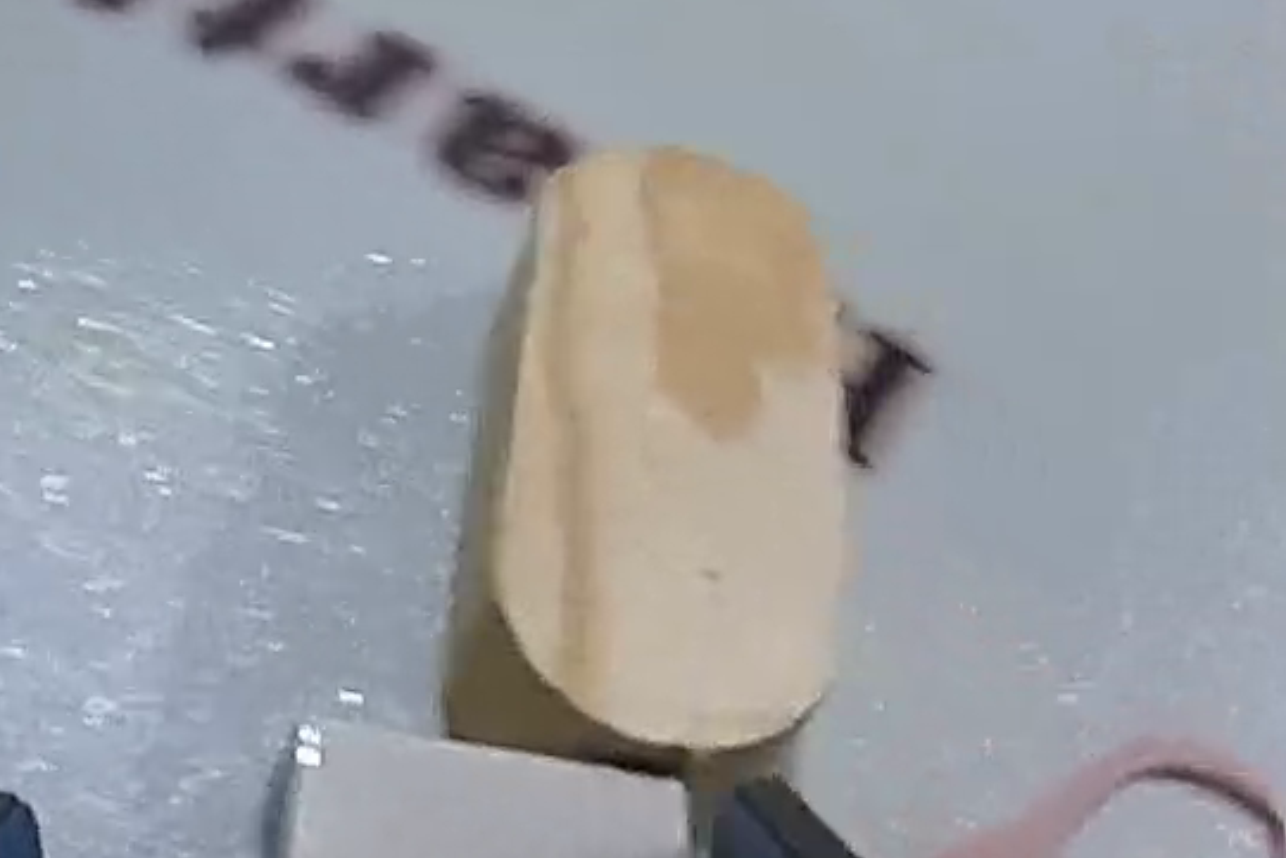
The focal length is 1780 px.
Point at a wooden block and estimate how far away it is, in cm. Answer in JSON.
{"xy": [652, 557], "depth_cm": 18.1}
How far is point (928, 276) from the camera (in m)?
0.253
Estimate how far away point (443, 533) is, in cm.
20.8
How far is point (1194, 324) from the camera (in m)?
0.258
